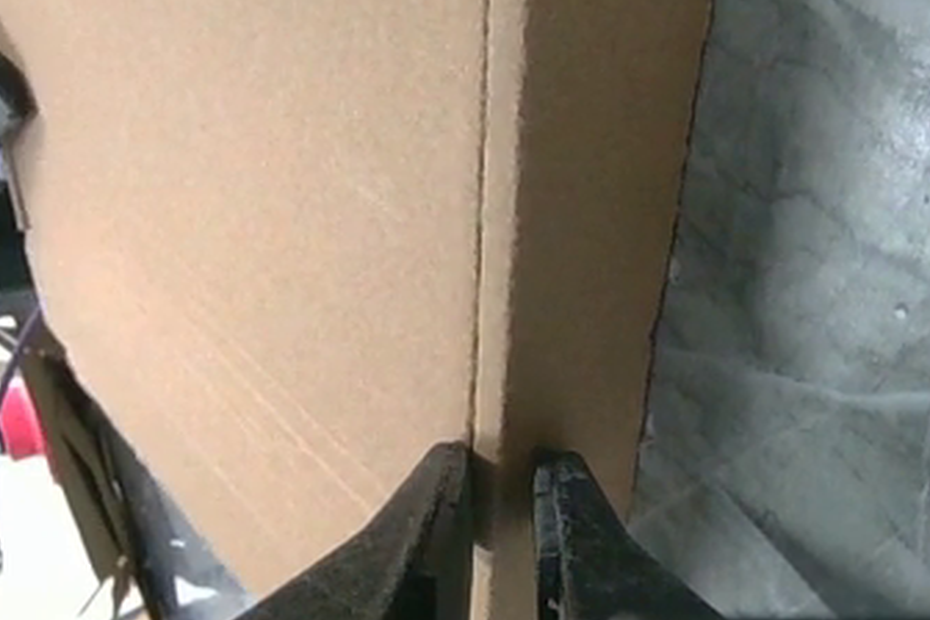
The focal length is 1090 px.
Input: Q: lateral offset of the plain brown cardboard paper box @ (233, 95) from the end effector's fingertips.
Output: 4.6 cm to the left
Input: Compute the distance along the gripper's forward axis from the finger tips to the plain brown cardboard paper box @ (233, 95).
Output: 5.1 cm
